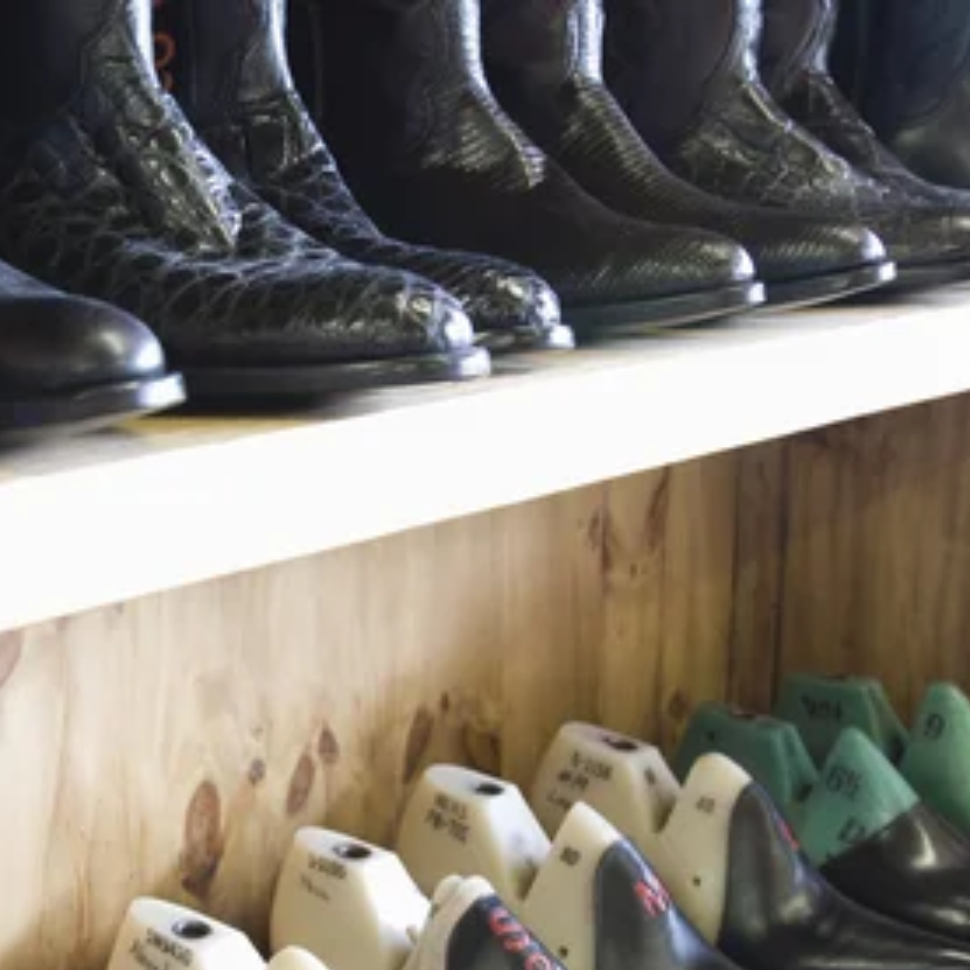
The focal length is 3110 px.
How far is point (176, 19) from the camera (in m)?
1.356
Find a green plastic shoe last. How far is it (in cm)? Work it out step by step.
Position in the image: (803, 782)
Edges: (688, 726), (898, 817)
Apparent span = sqrt((898 - 688)**2 + (817 - 726)**2) = 229 px
True span ~ 12.8 cm
Depth = focal length * true span / apparent span = 3110 * 12.8 / 229 = 173.8 cm
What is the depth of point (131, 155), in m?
1.274
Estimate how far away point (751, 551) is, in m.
1.981
